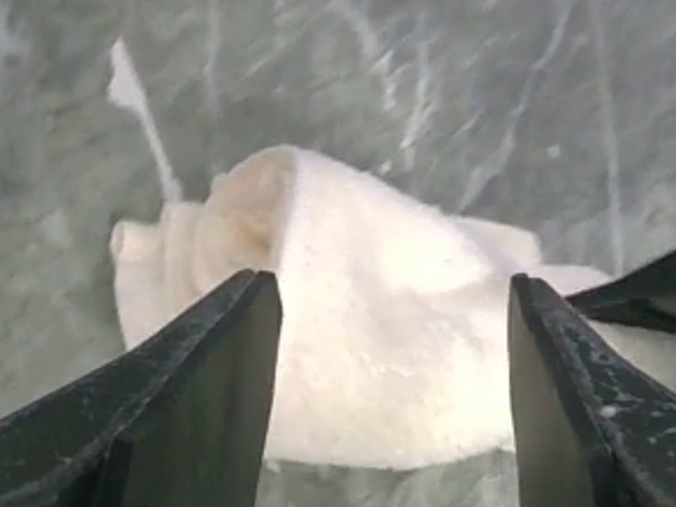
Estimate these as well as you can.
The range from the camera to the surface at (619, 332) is 316 millimeters.
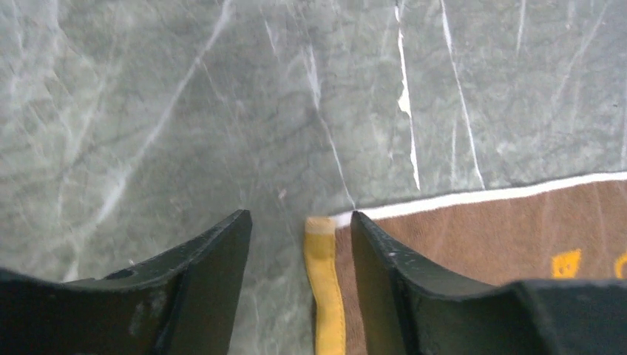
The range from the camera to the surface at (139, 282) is 68 millimeters.
